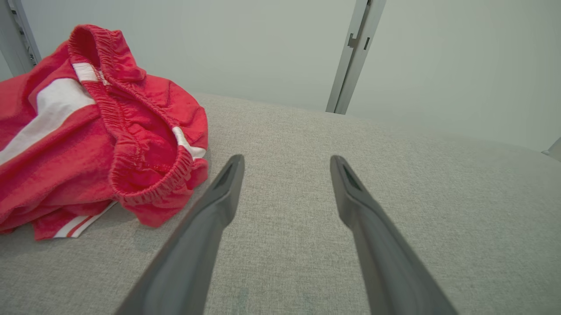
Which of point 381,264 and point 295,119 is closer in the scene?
point 381,264

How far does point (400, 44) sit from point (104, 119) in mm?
754

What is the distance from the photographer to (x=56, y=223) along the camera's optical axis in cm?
16.8

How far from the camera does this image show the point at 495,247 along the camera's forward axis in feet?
0.721

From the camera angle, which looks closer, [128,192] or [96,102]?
[128,192]

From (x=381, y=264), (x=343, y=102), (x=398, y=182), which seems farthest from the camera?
(x=343, y=102)

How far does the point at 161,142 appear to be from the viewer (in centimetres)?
18.5

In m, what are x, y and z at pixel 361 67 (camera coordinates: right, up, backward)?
(0.261, 0.267, -0.681)

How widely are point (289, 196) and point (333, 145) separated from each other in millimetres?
131

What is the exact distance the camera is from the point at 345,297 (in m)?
0.167

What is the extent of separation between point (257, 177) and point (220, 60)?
0.548 metres

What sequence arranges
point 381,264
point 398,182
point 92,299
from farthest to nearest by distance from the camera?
point 398,182 > point 92,299 > point 381,264

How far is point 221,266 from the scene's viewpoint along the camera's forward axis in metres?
0.172

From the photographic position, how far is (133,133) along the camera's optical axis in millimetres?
180

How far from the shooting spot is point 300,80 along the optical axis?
0.705 meters

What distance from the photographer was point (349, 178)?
0.295 ft

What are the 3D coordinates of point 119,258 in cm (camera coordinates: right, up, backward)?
(-12.8, -8.7, -16.5)

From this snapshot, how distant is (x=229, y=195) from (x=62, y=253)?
0.608ft

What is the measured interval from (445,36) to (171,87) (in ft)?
2.562

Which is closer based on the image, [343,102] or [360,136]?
[360,136]

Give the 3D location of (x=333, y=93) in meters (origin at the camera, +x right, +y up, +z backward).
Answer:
(0.181, 0.196, -0.732)

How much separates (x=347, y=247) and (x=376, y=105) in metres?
0.667

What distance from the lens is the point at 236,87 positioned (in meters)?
0.718
